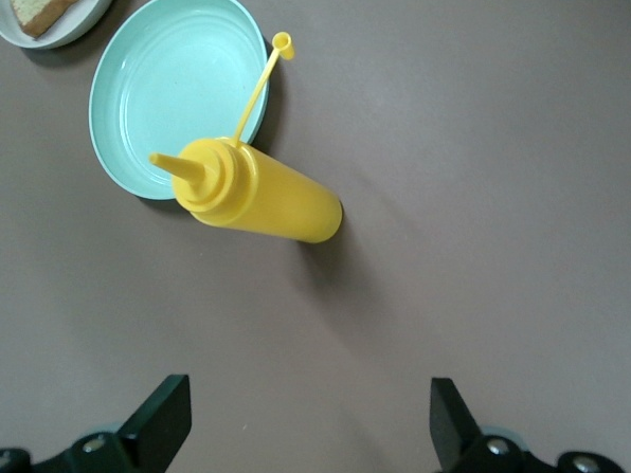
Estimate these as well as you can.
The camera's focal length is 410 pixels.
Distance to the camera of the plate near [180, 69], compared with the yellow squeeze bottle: farther.
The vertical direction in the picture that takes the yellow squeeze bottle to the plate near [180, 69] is up.
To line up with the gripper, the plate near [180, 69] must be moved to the right in this image.
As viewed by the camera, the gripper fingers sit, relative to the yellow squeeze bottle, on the right.
